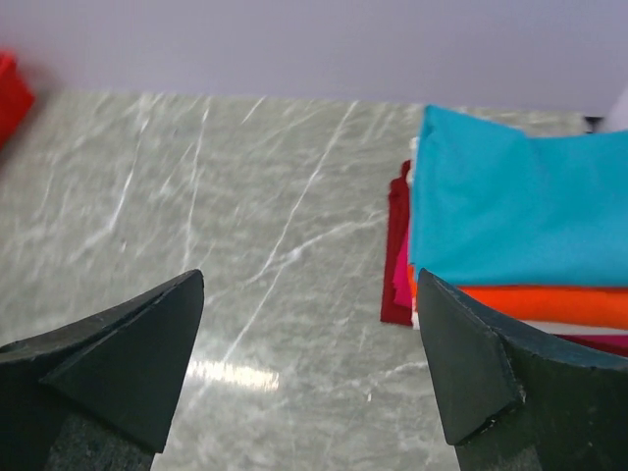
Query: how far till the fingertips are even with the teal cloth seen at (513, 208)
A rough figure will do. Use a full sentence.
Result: The along-axis distance from the fingertips to the teal cloth seen at (513, 208) works out to 7 inches.
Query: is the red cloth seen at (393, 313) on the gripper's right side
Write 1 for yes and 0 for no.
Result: 1
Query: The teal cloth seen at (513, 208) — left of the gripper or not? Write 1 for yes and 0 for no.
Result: 0
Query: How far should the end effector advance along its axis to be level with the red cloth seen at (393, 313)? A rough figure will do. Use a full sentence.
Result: To be level with the red cloth seen at (393, 313), the gripper must still advance 5 inches.
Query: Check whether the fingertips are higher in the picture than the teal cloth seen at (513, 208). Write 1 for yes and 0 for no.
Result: 0.
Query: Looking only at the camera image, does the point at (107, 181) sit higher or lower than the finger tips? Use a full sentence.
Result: In the camera image, the point at (107, 181) appears higher than the finger tips.
